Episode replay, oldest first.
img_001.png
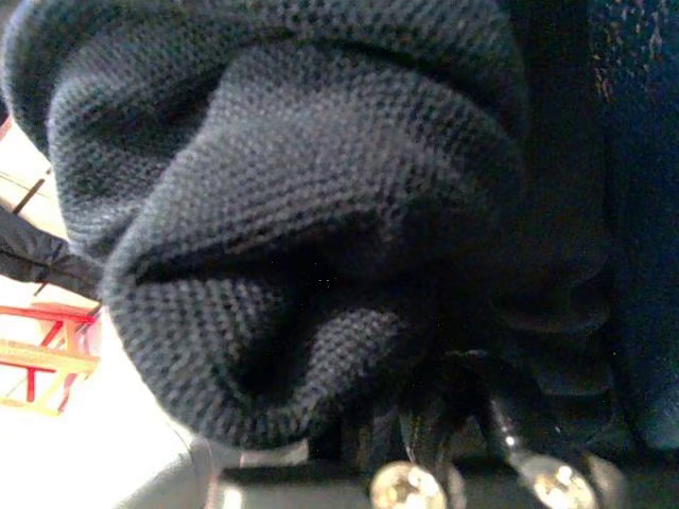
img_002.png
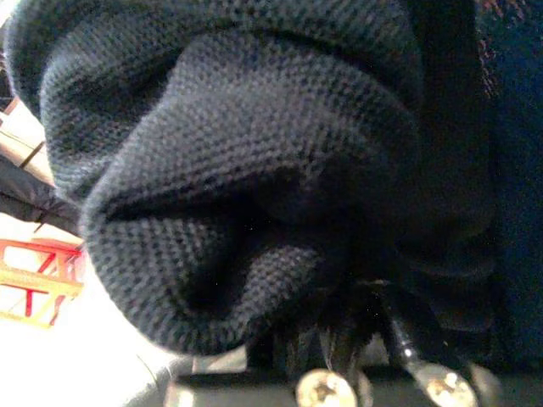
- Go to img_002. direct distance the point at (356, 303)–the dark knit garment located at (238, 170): 3.8 centimetres
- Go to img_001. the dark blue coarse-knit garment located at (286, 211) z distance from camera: 4.9 centimetres
